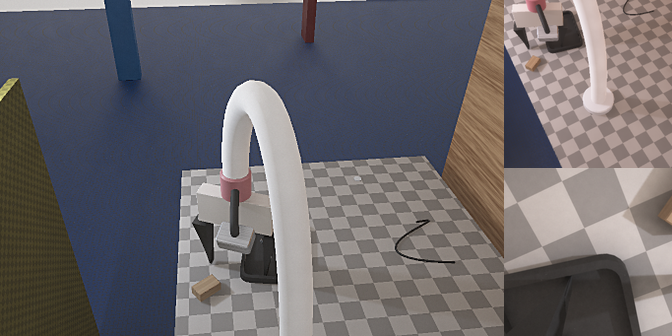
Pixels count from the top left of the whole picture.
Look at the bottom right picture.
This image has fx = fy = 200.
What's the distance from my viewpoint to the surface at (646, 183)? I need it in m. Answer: 0.14
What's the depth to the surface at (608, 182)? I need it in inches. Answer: 6
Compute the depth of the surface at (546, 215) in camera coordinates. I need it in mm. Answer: 151
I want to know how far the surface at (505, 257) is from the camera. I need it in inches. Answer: 6
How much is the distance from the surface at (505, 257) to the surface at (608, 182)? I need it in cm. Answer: 10
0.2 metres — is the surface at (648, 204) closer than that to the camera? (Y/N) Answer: Y.
